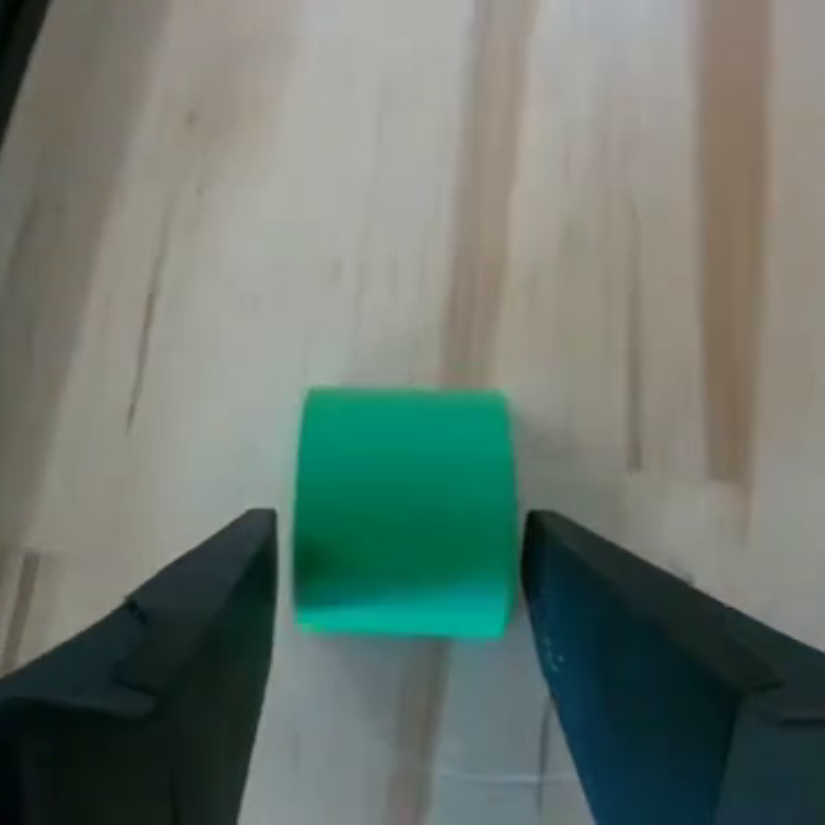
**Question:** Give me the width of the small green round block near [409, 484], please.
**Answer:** About 3.1 cm

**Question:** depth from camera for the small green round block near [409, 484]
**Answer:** About 10.4 cm

